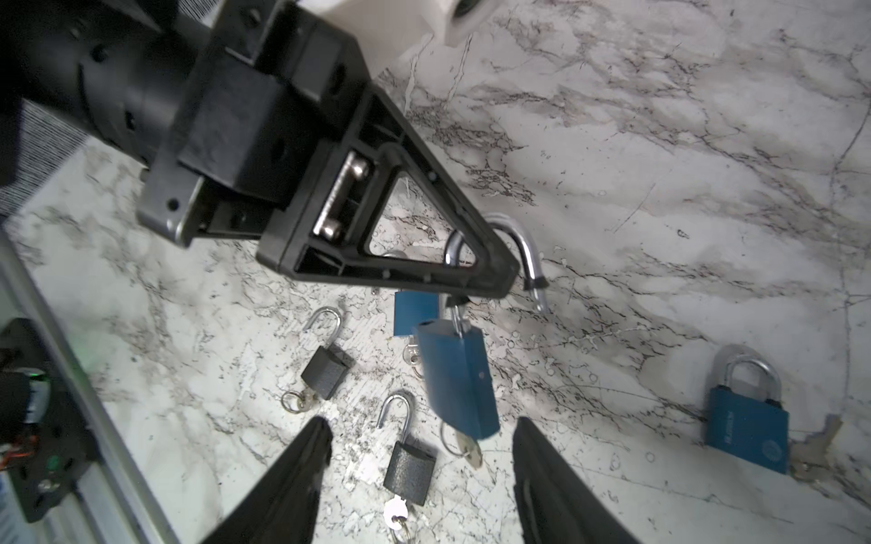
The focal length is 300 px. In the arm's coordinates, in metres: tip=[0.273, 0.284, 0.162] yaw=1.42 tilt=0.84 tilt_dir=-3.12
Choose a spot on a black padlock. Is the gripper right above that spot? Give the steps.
Black padlock: pixel (413, 463)
Going straight down, the gripper lands at: (434, 421)
Gap right in the image ≈ -0.031 m
Gap up in the image ≈ -0.037 m
Image right, in the arm's axes = (cos(yaw), sin(yaw)) = (cos(1.42), sin(1.42)) = (0.150, 0.989)
Image up, in the arm's axes = (-sin(yaw), cos(yaw)) = (-0.989, 0.150)
Move = gap right × image right + gap up × image up = -0.031 × (0.150, 0.989) + (-0.037) × (-0.989, 0.150) = (0.032, -0.036) m
New position = tip + move = (0.273, 0.284) + (0.032, -0.036) = (0.305, 0.248) m
Distance to move = √(0.032² + (-0.036)²) = 0.048 m
Lined up (within 0.02 m)? 0.048 ≥ 0.02, so no
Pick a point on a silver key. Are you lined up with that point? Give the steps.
Silver key: pixel (394, 507)
Going straight down, the gripper lands at: (434, 421)
Gap right in the image ≈ -0.045 m
Gap up in the image ≈ -0.064 m
Image right, in the arm's axes = (cos(yaw), sin(yaw)) = (cos(1.42), sin(1.42)) = (0.150, 0.989)
Image up, in the arm's axes = (-sin(yaw), cos(yaw)) = (-0.989, 0.150)
Move = gap right × image right + gap up × image up = -0.045 × (0.150, 0.989) + (-0.064) × (-0.989, 0.150) = (0.057, -0.054) m
New position = tip + move = (0.273, 0.284) + (0.057, -0.054) = (0.330, 0.230) m
Distance to move = √(0.057² + (-0.054)²) = 0.079 m
Lined up (within 0.02 m)? 0.079 ≥ 0.02, so no
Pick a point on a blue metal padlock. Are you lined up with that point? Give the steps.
Blue metal padlock: pixel (748, 424)
Going straight down, the gripper lands at: (434, 421)
Gap right in the image ≈ 0.178 m
Gap up in the image ≈ -0.009 m
Image right, in the arm's axes = (cos(yaw), sin(yaw)) = (cos(1.42), sin(1.42)) = (0.150, 0.989)
Image up, in the arm's axes = (-sin(yaw), cos(yaw)) = (-0.989, 0.150)
Move = gap right × image right + gap up × image up = 0.178 × (0.150, 0.989) + (-0.009) × (-0.989, 0.150) = (0.036, 0.175) m
New position = tip + move = (0.273, 0.284) + (0.036, 0.175) = (0.309, 0.459) m
Distance to move = √(0.036² + 0.175²) = 0.179 m
Lined up (within 0.02 m)? 0.179 ≥ 0.02, so no
